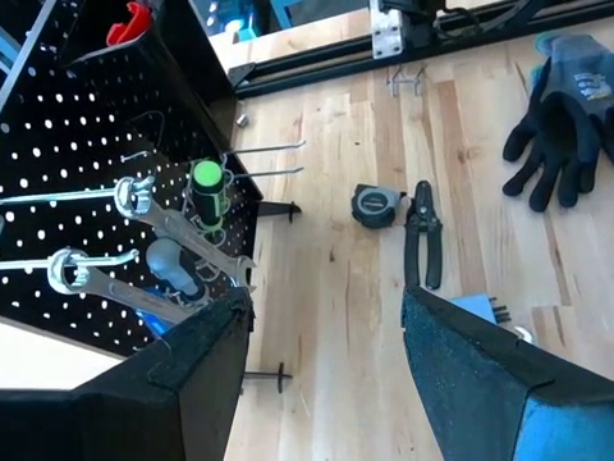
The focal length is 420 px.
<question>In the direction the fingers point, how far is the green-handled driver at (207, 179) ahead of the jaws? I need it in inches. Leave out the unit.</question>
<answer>8.6</answer>
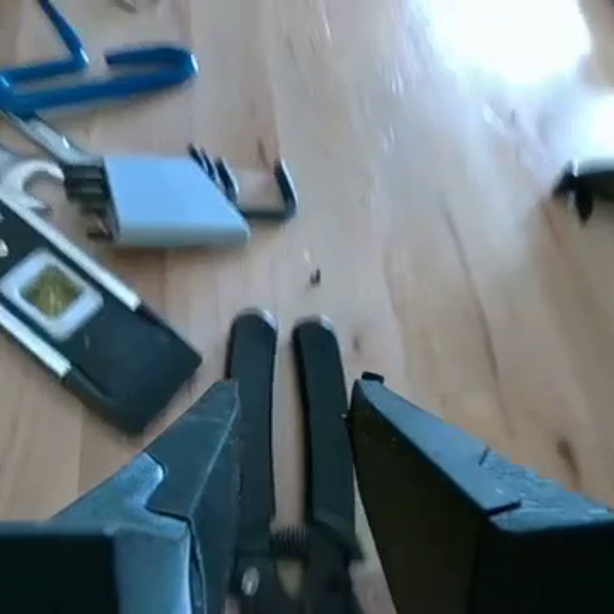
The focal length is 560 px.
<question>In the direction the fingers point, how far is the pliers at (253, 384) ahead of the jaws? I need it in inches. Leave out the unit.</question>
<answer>3.5</answer>
